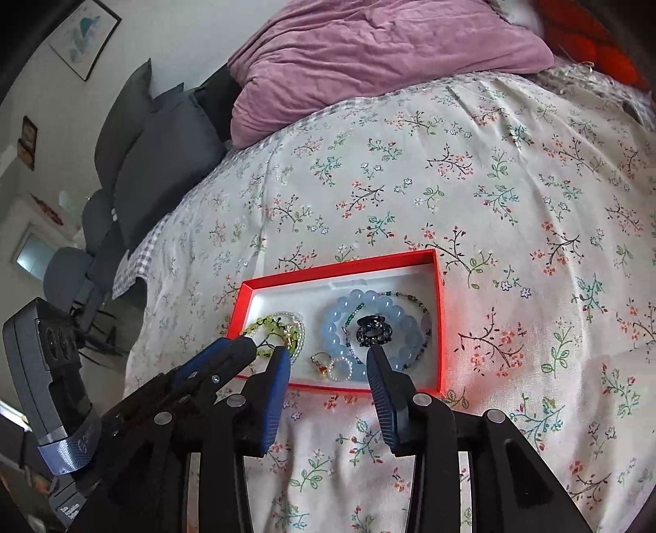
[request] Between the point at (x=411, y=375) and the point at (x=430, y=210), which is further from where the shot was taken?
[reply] point at (x=430, y=210)
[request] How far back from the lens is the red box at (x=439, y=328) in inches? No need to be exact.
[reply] 5
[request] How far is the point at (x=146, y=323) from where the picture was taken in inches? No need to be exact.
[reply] 20
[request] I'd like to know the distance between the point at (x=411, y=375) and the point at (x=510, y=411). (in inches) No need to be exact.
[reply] 3
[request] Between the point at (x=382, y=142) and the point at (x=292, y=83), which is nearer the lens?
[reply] point at (x=382, y=142)
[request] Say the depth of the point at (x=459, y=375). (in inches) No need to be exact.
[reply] 6
